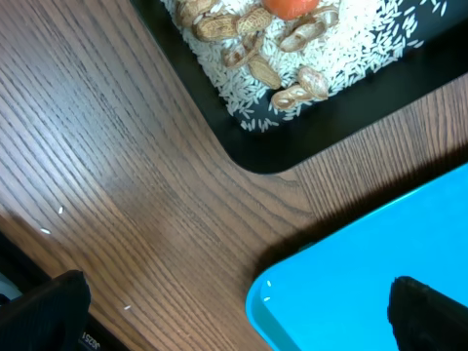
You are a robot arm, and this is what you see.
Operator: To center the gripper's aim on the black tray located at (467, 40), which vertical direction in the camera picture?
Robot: Up
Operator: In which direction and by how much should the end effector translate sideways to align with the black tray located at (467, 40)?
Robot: 12.4 cm right
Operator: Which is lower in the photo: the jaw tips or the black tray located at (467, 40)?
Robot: The jaw tips
